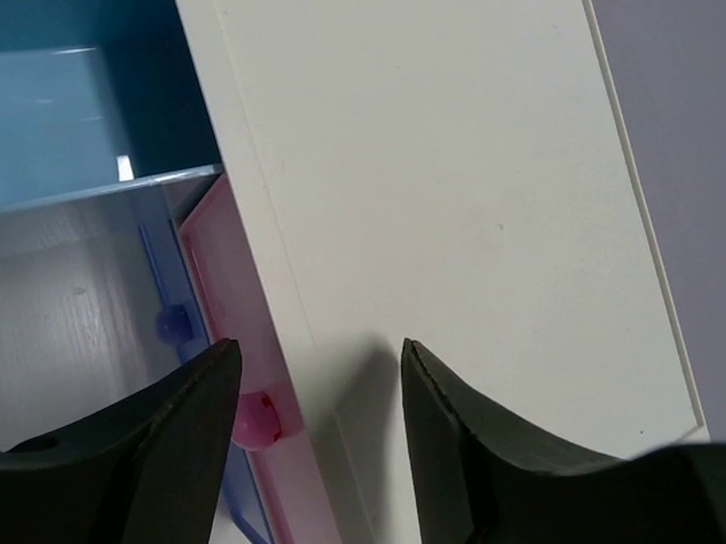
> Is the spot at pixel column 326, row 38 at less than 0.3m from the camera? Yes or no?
Yes.
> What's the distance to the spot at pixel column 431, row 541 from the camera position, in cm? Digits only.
10.1
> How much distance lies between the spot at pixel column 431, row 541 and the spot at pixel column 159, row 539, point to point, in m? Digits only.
0.051
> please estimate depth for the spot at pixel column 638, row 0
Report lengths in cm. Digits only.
39.9
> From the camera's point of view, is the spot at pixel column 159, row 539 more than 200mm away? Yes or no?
No.
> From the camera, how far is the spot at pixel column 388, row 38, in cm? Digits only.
16.8
